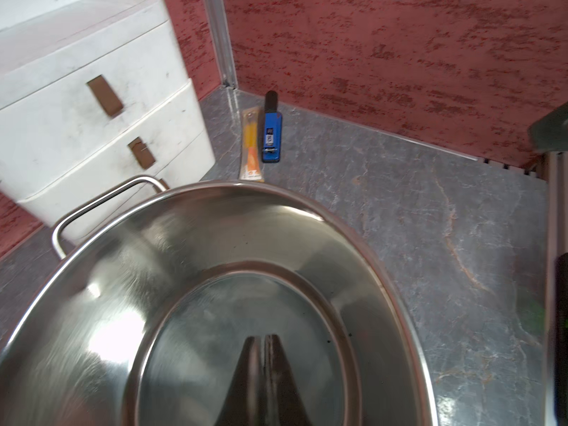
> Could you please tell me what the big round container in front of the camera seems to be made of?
It seems to be made of shiny metal, probably stainless steel.
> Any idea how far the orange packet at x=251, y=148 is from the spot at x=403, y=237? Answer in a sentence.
I get 12.0 inches.
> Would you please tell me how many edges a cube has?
Twelve edges
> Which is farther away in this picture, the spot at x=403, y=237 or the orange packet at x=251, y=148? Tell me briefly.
The orange packet at x=251, y=148, by depth.
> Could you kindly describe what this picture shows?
A large, empty, shiny metal pot sits on a grey marbled surface, with white drawers, a blue item and a packet with something orange in it nearby, and reddish walls behind.
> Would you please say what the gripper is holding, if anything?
Nothing, as far as can be seen
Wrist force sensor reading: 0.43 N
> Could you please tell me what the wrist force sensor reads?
The wrist force sensor reads 0.43 N.
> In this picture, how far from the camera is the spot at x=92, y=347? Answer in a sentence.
It's about 7.9 inches away.
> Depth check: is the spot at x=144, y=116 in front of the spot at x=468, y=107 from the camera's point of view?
Yes
